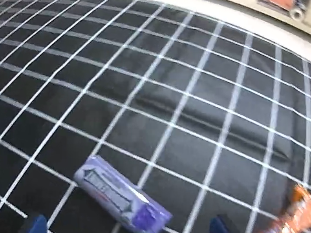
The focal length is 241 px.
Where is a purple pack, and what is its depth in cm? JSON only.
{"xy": [123, 197], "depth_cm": 17.4}
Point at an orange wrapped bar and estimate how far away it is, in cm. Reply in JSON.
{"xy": [288, 222], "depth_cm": 15.1}
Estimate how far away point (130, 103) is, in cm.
24.5
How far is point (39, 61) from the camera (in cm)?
28.7
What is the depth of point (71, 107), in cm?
24.4
